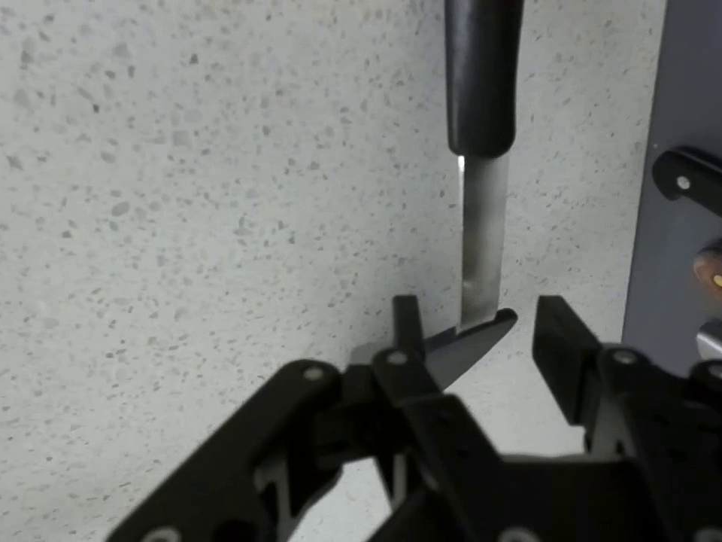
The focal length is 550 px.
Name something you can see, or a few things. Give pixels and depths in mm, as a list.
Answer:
- speckled counter (154,264): 186 mm

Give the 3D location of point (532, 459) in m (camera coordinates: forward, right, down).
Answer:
(0.097, 0.030, 0.033)

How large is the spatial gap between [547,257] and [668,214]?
0.239ft

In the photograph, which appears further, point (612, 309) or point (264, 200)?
point (612, 309)

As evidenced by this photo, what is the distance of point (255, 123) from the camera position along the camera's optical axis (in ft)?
0.580

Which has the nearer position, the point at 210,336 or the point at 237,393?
the point at 210,336

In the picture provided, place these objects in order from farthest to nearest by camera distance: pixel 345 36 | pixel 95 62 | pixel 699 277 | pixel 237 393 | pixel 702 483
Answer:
pixel 699 277
pixel 237 393
pixel 345 36
pixel 95 62
pixel 702 483

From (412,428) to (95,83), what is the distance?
123mm

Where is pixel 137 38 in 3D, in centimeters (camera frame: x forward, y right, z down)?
(14.7, -5.9, -6.1)

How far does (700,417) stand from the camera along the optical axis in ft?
0.354

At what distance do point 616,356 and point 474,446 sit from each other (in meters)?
0.055

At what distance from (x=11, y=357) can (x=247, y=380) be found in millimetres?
89

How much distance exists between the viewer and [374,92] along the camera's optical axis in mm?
193

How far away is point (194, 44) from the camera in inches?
6.12

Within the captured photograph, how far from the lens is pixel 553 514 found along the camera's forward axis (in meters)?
0.080

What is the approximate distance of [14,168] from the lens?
150 millimetres

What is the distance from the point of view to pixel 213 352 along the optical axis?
0.725 ft

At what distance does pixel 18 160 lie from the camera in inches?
5.87
